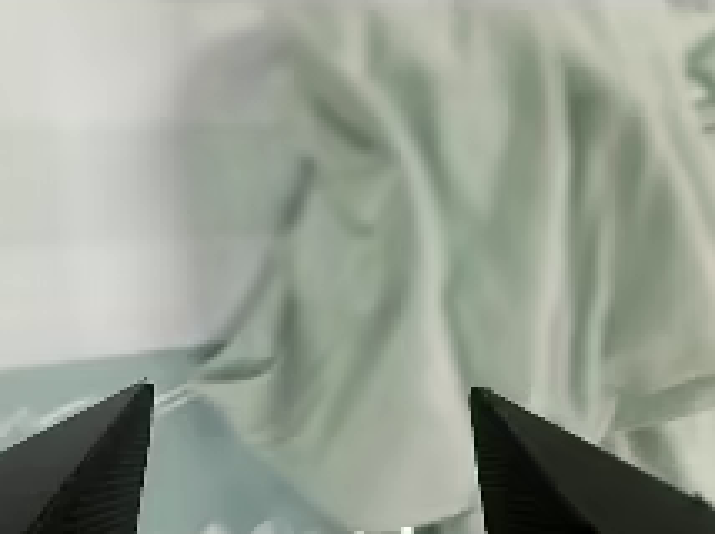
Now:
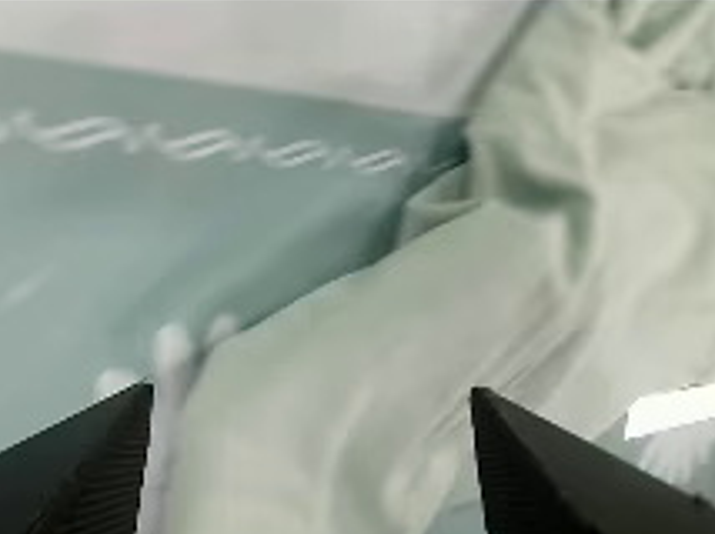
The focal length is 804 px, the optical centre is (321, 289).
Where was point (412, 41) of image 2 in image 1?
[357, 266]
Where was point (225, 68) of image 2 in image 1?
[179, 335]
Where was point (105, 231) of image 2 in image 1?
hidden
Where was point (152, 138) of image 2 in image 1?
hidden
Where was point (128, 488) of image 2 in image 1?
on the gripper
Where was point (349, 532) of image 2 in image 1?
out of view
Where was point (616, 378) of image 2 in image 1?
hidden
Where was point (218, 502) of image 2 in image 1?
out of view
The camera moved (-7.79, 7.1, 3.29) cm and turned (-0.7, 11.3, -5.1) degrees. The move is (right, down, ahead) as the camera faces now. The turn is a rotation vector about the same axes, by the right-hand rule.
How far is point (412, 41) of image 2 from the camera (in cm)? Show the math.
Match in image 1: (357, 266)
Lens distortion: small
Corrected for the turn = (357, 266) rotated by (0.7, -11.3, 5.1) degrees = (200, 252)
Shift in x = 200 − 412 = -212 px
Pixels from centre = 200 − 321 = -121 px
Depth = (focal length × move right − pixels from centre × move ahead) / shift = (804 × (-7.79) − (-121) × 3.29) / (-212) = (-6263.16 − (-398.09)) / (-212) = -5865.07 / (-212) = 27.7 cm
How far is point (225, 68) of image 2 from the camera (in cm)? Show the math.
Match in image 1: (179, 335)
Lens distortion: small
Corrected for the turn = (179, 335) rotated by (0.7, -11.3, 5.1) degrees = (4, 307)
Shift in y = 307 − 68 = 239 px
Pixels from centre = 307 − 289 = 18 px
Depth = (focal length × move down − pixels from centre × move ahead) / shift = (804 × 7.1 − 18 × 3.29) / 239 = (5708.4 − 59.22) / 239 = 5649.18 / 239 = 23.6 cm
